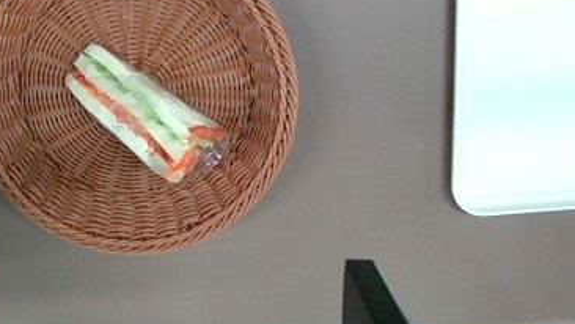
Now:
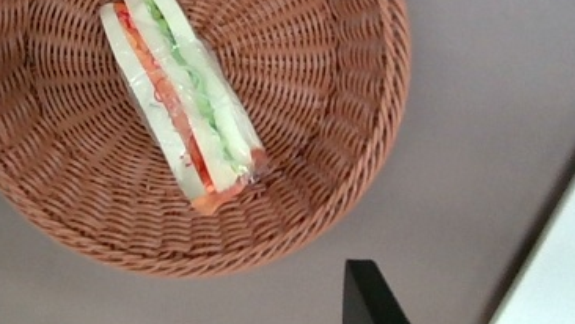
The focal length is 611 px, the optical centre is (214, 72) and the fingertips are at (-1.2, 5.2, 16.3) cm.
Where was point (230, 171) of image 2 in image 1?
[179, 146]
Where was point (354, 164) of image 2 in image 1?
[279, 109]
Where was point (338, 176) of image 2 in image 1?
[274, 122]
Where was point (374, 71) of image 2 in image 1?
[263, 41]
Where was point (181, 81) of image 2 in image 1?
[130, 103]
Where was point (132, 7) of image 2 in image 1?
[83, 69]
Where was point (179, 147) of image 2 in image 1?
[143, 145]
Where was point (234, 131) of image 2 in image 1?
[173, 119]
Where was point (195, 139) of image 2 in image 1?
[151, 136]
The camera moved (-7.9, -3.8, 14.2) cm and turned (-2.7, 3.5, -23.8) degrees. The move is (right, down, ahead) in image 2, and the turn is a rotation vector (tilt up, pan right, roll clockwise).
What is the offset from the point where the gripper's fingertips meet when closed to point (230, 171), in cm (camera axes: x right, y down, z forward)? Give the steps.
Match in image 1: (179, 146)
Lens distortion: small
Without the rotation = (179, 146) rotated by (2.7, -3.5, 23.8) degrees = (122, 90)
Parallax in x = 122 − 230 = -108 px
Pixels from centre = 122 − 214 = -92 px
Depth = (focal length × move right − pixels from centre × move ahead) ÷ parallax = (611 × (-7.9) − (-92) × 14.2) ÷ (-108) = (-4826.9 − (-1306.4)) ÷ (-108) = -3520.5 ÷ (-108) = 32.6 cm
Right of the camera = (x − centre x) × depth ÷ focal length = (230 − 214) × 32.6 ÷ 611 = 0.9 cm
Down from the camera = (y − centre y) × depth ÷ focal length = (171 − 72) × 32.6 ÷ 611 = 5.3 cm
Offset = (right, down, depth) − fingertips = (0.9, 5.3, 32.6) − (-1.2, 5.2, 16.3) = (2.1, 0.1, 16.3) cm
Would closing now pinch that exact spot? no
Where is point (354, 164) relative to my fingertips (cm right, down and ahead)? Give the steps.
Match in image 1: (279, 109)
Lens distortion: small
Without the rotation = (279, 109) rotated by (2.7, -3.5, 23.8) degrees = (228, 96)
Parallax in x = 228 − 354 = -126 px
Pixels from centre = 228 − 214 = 14 px
Depth = (focal length × move right − pixels from centre × move ahead) ÷ parallax = (611 × (-7.9) − 14 × 14.2) ÷ (-126) = (-4826.9 − 198.8) ÷ (-126) = -5025.7 ÷ (-126) = 39.9 cm
Right of the camera = (x − centre x) × depth ÷ focal length = (354 − 214) × 39.9 ÷ 611 = 9.1 cm
Down from the camera = (y − centre y) × depth ÷ focal length = (164 − 72) × 39.9 ÷ 611 = 6.0 cm
Offset = (right, down, depth) − fingertips = (9.1, 6.0, 39.9) − (-1.2, 5.2, 16.3) = (10.3, 0.8, 23.6) cm
Would closing now pinch that exact spot? no
